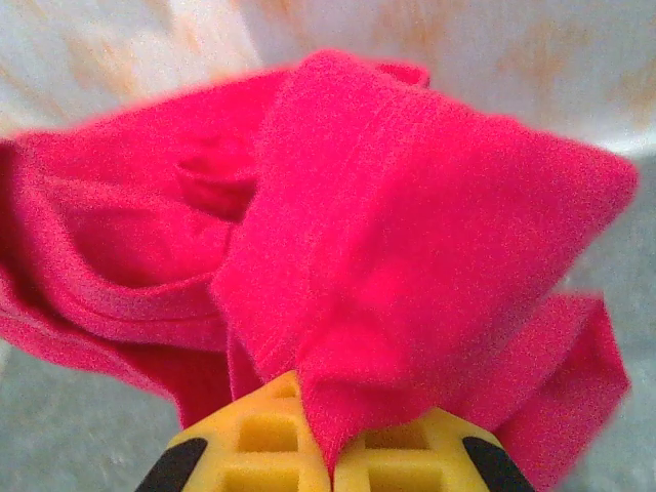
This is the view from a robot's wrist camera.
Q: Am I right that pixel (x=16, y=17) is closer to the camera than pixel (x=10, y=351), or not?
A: Yep
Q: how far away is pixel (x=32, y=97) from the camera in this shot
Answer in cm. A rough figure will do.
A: 31 cm
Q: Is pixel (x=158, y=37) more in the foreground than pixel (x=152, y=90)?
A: Yep
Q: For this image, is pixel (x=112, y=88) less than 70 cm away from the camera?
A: Yep
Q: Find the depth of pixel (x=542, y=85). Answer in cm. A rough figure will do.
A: 30 cm
